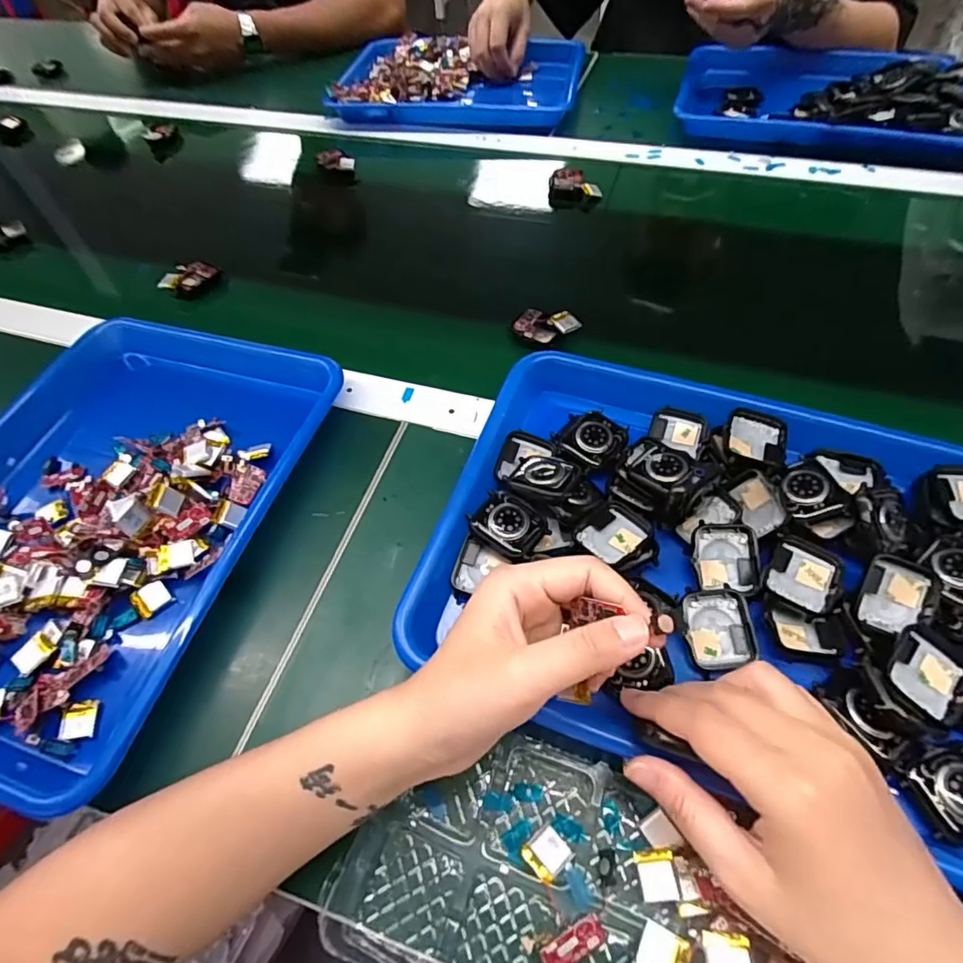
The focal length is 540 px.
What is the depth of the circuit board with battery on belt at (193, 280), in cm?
54.1
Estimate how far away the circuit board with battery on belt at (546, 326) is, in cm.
46.7
